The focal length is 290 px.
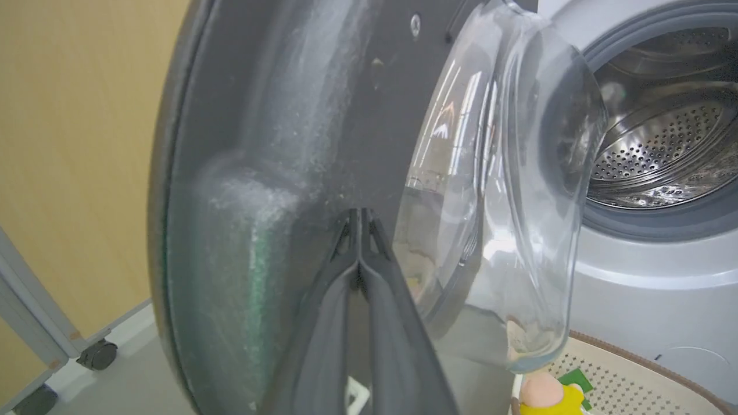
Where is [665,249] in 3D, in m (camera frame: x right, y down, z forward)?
(0.479, 0.069, 0.443)

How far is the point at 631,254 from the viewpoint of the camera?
469mm

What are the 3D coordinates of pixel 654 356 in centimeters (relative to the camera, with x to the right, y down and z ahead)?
(54.2, 28.4, 51.6)

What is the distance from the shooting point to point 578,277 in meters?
0.507

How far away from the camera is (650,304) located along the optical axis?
18.64 inches

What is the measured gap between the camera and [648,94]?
0.606 metres

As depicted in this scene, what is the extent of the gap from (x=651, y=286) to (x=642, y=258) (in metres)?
0.049

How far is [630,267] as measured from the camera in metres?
0.477

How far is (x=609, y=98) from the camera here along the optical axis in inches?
25.54

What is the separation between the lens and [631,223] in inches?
17.91

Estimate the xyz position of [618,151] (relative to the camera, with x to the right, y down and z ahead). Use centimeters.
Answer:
(62.2, -13.8, 68.8)

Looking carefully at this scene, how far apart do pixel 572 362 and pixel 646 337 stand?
15.3 centimetres

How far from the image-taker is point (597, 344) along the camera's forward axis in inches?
18.86

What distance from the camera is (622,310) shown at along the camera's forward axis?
50.2cm
